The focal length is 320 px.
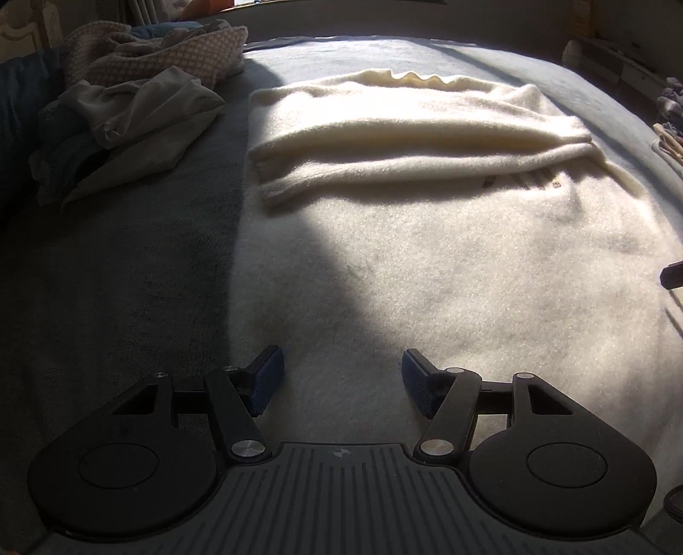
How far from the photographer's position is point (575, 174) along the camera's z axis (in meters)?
0.266

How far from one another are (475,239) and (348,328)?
0.368ft

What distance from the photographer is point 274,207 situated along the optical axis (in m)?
0.232

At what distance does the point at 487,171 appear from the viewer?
0.816 ft

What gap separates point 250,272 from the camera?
0.615 feet

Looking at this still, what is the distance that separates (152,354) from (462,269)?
20.3cm

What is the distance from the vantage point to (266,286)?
0.602 ft

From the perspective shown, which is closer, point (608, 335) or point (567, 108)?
point (608, 335)

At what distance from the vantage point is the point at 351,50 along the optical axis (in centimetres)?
61.7

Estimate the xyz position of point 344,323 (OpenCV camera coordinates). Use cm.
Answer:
(-0.1, 2.2, 17.5)

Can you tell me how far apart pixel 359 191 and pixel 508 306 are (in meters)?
0.137

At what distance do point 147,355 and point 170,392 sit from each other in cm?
11.1

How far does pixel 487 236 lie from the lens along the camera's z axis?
8.34 inches

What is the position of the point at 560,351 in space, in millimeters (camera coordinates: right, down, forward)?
(131, 42, 160)

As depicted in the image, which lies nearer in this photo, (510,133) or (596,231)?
(596,231)

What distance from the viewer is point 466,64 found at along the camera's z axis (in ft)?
1.820

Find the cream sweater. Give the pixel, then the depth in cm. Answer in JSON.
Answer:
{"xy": [427, 265], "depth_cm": 19.9}
